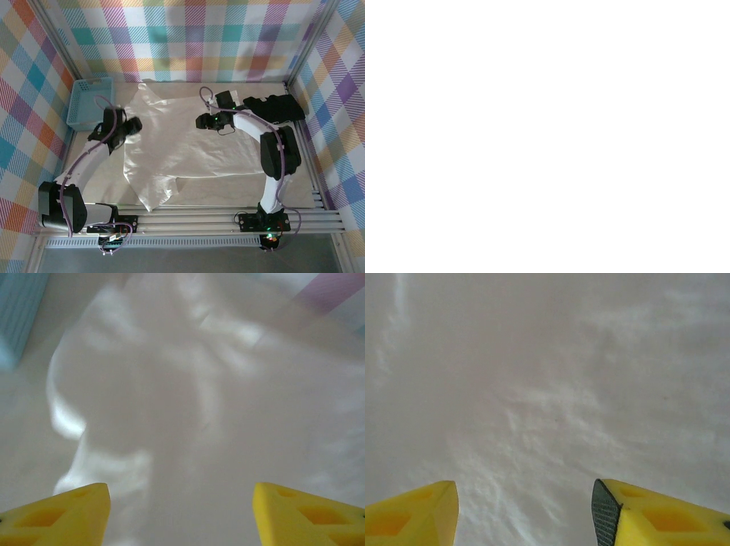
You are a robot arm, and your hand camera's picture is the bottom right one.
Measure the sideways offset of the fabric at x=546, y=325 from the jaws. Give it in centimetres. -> Just about 1.4 cm right.
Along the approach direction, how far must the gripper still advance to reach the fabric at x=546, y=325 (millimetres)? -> That'd be 116 mm.
